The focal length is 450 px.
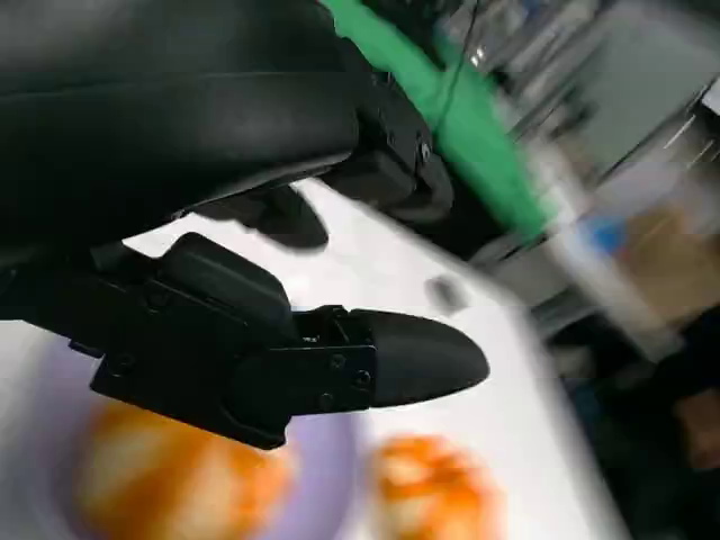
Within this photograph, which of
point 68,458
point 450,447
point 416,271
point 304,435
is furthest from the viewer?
point 416,271

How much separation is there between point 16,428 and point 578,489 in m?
0.686

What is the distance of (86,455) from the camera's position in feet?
0.716

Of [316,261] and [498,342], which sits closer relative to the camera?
[316,261]

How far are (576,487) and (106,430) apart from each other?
0.645 metres

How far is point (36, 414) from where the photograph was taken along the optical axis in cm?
21.2

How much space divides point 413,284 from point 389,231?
91 millimetres

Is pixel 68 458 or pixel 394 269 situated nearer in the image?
pixel 68 458

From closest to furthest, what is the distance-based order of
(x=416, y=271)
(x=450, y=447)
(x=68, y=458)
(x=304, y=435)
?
(x=68, y=458) → (x=304, y=435) → (x=450, y=447) → (x=416, y=271)

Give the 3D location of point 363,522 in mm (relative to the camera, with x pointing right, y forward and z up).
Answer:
(-2, 316, -181)

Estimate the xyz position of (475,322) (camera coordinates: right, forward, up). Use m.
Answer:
(0.172, 0.701, -0.080)

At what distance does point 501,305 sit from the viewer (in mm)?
844

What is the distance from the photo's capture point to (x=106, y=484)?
0.212m

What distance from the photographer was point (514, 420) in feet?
1.993

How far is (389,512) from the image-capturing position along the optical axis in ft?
1.078

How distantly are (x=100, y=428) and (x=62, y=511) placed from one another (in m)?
0.039

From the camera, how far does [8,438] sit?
7.91 inches

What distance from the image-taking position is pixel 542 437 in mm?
647

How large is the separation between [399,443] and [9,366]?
0.288 meters

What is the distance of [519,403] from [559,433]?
0.117 metres

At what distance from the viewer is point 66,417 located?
0.726 feet

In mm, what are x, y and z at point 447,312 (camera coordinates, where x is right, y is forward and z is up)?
(118, 646, -59)

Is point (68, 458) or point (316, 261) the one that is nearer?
point (68, 458)
